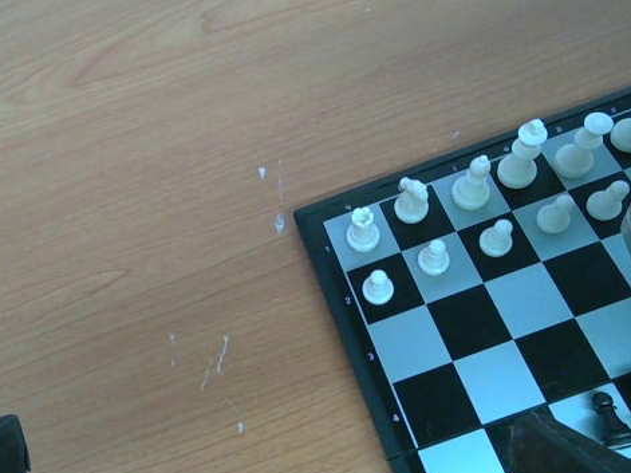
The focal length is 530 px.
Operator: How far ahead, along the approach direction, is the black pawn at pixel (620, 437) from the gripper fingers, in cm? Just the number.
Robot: 9.7
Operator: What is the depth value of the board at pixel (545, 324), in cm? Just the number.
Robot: 25.4
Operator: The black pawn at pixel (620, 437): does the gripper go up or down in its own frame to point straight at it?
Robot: down
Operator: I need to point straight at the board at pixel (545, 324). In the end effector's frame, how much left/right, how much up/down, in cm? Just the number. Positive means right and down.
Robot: [13.7, 6.4]
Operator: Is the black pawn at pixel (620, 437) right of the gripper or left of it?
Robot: right
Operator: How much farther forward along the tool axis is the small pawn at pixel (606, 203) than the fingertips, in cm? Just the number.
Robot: 17.9
